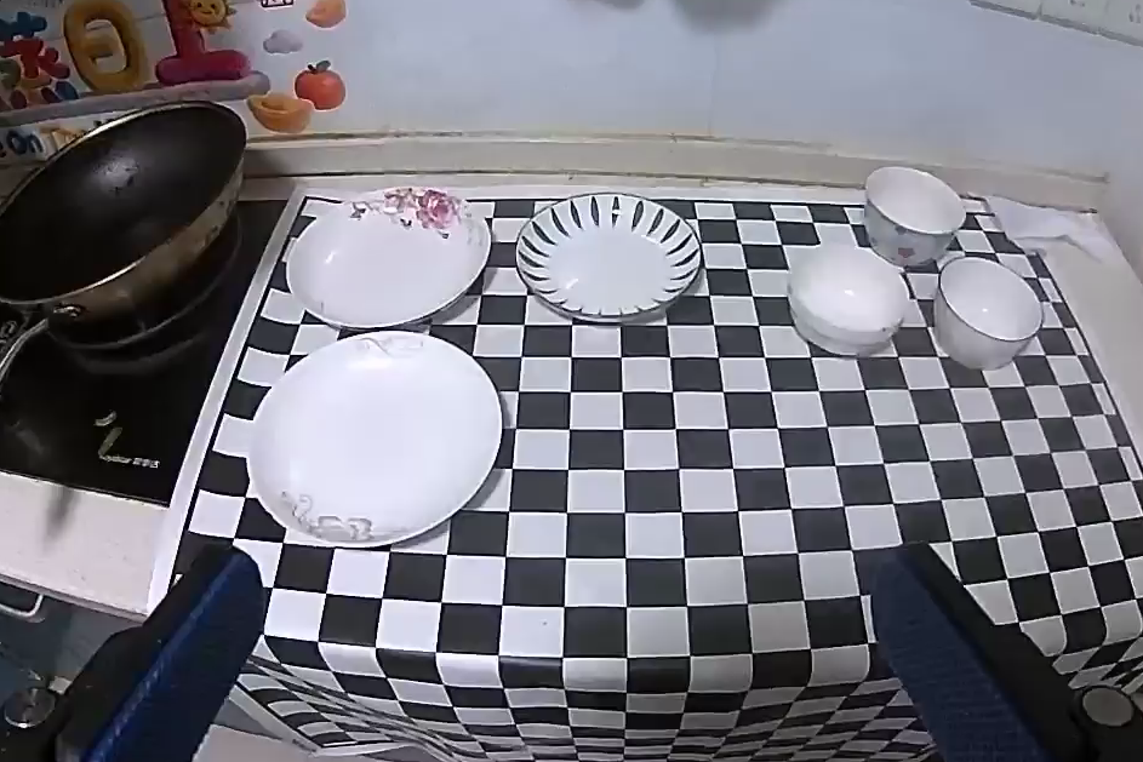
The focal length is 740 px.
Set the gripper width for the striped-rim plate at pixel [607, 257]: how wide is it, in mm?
171 millimetres.
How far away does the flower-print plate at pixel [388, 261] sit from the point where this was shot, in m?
0.678 metres.
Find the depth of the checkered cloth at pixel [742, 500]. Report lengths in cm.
50.2 centimetres.
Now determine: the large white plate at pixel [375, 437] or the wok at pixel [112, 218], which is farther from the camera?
The wok.
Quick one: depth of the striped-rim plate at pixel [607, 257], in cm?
67.4 centimetres.
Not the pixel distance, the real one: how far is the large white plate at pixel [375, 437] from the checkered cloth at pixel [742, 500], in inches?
10.7 inches.
